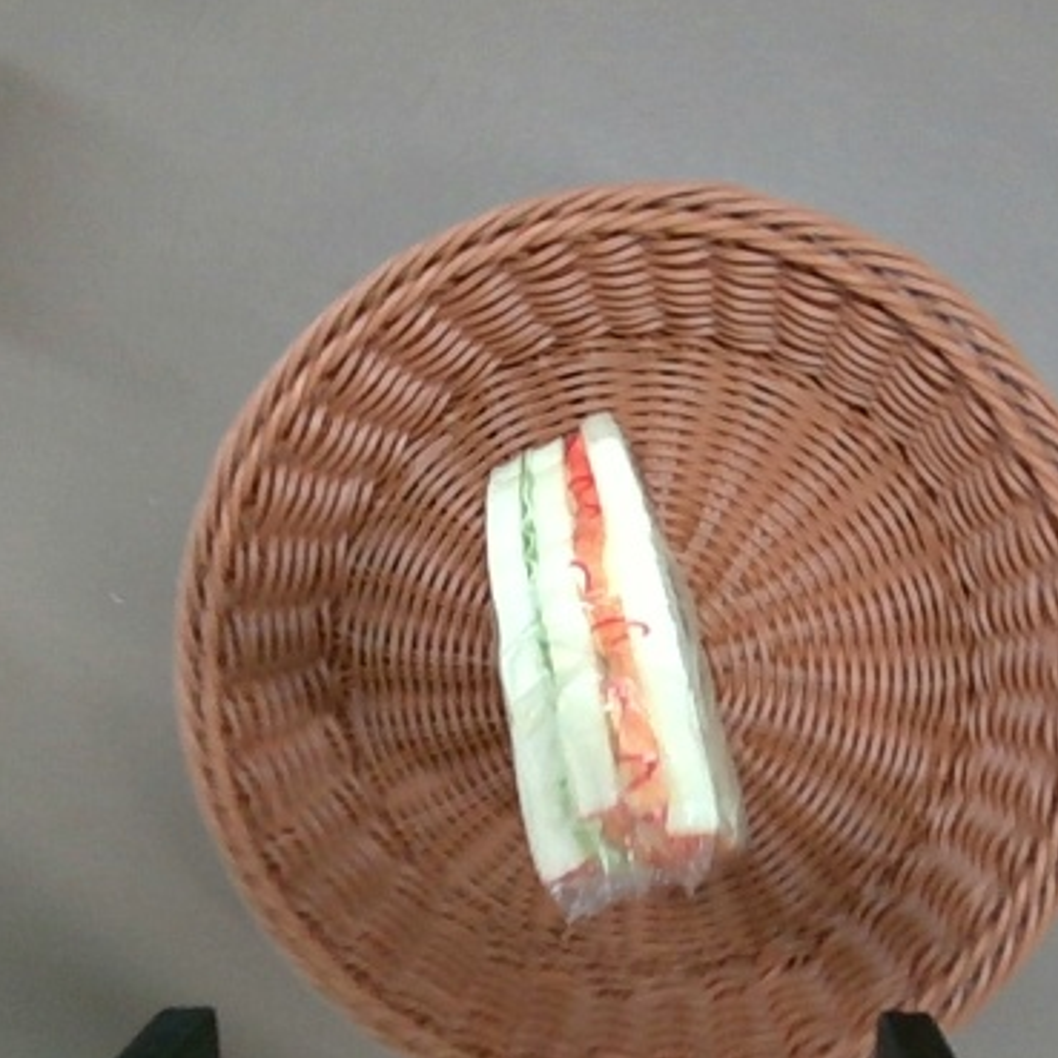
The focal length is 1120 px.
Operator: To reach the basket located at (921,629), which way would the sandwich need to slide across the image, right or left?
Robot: right
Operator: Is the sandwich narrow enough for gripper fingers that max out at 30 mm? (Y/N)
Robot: N
